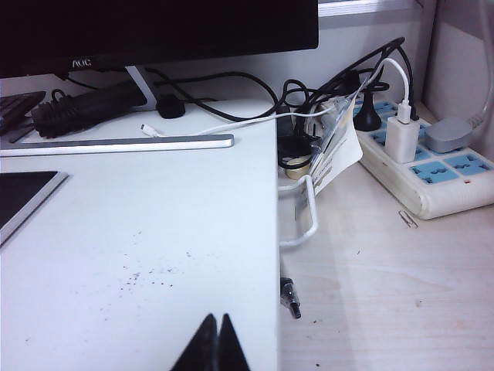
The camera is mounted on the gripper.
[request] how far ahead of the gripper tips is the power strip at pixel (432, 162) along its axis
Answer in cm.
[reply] The power strip at pixel (432, 162): 26.8 cm.
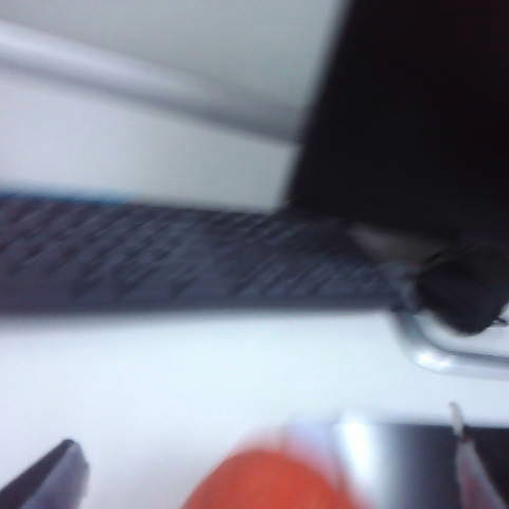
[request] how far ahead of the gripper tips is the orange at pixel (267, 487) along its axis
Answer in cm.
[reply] The orange at pixel (267, 487): 3.9 cm.
